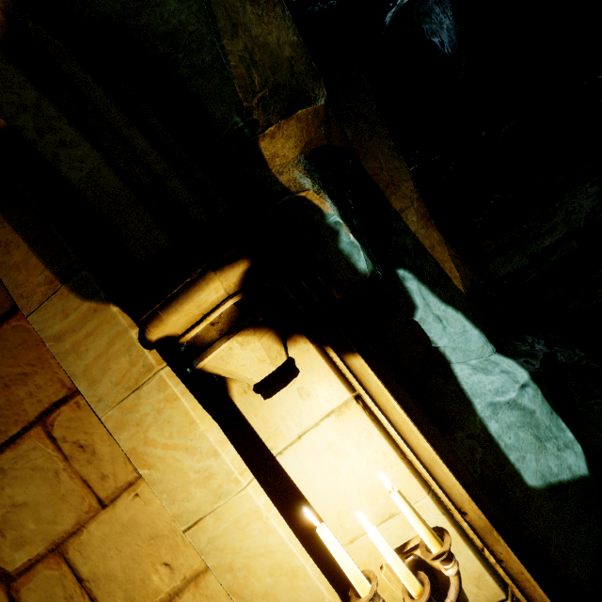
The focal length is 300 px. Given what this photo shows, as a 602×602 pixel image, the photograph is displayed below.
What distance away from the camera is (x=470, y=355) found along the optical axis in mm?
2674

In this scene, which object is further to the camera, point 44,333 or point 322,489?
point 44,333

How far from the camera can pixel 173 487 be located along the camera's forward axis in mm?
1452

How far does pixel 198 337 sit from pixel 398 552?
128cm

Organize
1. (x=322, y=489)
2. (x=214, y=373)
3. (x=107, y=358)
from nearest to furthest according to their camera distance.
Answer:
(x=214, y=373)
(x=322, y=489)
(x=107, y=358)

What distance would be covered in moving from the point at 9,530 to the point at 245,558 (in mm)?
1141

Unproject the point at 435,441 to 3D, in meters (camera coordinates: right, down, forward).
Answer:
(0.66, 0.69, 1.47)

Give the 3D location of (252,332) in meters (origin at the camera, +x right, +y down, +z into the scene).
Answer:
(-0.18, 0.12, 1.14)

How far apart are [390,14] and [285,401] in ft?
17.1

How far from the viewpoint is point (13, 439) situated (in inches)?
57.7

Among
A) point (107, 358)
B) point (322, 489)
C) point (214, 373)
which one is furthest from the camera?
point (107, 358)

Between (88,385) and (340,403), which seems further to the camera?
(88,385)

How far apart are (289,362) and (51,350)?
1204 millimetres

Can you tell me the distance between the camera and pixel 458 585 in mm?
1118

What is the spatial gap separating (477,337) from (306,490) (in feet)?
6.75

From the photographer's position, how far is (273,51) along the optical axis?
1.85 metres

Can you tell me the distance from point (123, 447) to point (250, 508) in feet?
2.24

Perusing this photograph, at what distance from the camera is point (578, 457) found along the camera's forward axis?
2.39 m

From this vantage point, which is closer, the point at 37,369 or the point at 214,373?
the point at 214,373

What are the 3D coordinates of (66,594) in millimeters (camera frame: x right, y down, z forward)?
(-1119, 1402, 1436)

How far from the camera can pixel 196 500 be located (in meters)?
1.44

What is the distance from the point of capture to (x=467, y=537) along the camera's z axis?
136 centimetres

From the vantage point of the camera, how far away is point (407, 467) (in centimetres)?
133
